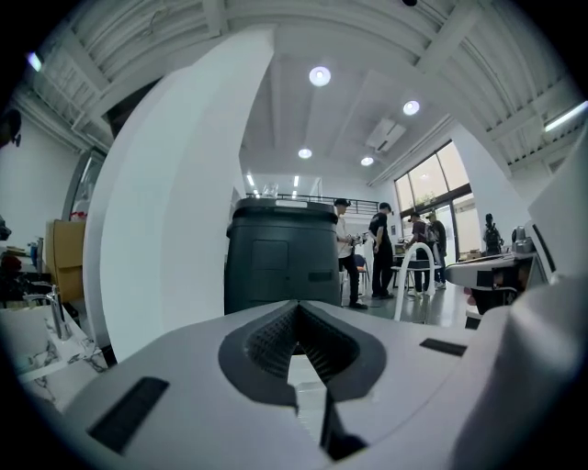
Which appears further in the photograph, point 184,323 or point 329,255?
point 329,255

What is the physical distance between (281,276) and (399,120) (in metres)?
5.79

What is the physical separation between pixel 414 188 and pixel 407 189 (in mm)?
383

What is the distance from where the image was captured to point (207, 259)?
288 mm

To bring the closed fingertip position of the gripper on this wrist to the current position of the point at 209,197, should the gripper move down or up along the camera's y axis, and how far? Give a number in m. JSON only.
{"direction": "up", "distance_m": 0.137}

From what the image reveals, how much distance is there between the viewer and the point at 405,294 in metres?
2.12

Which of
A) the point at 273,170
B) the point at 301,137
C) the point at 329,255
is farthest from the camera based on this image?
the point at 273,170

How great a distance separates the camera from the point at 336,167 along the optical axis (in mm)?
5666

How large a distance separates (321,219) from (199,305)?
55.3cm

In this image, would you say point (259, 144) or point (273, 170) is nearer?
point (259, 144)

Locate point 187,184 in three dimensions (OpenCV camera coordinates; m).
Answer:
(-0.191, -0.087, 0.204)

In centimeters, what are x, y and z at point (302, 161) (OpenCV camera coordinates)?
(31.1, -304.6, 543.3)

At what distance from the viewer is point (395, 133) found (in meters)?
3.60

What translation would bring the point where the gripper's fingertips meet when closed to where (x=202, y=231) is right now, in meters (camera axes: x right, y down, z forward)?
(-0.209, -0.057, 0.158)

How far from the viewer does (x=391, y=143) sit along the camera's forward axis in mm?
4065

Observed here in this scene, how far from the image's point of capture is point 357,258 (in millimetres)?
3310

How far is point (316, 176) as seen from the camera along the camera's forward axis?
19.062 ft

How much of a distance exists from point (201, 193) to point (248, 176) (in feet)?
20.18

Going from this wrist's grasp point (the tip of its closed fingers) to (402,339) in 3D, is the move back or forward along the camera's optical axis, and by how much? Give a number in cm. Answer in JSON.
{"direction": "back", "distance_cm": 6.4}

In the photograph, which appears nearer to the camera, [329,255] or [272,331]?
[272,331]

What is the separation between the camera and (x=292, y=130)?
433.7 cm

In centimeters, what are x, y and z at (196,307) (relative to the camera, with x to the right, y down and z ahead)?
(-20.2, 15.1, 22.8)

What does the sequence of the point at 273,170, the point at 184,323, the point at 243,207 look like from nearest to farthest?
1. the point at 184,323
2. the point at 243,207
3. the point at 273,170

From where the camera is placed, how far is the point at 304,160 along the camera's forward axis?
17.760 ft

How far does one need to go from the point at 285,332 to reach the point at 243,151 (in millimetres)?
6468

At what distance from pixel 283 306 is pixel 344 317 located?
0.145ft

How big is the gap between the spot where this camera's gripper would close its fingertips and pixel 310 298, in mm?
507
